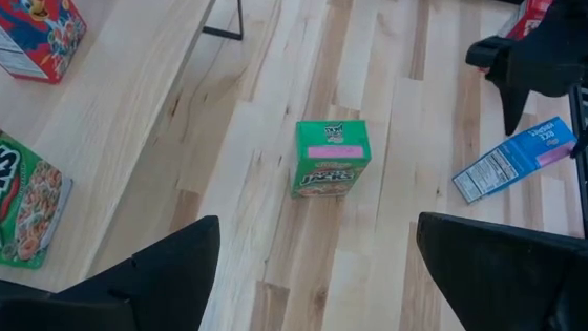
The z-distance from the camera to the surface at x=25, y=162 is 216 millimeters.
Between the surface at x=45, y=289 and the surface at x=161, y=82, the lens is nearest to the surface at x=45, y=289.
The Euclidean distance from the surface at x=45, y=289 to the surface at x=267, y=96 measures 351 millimeters.
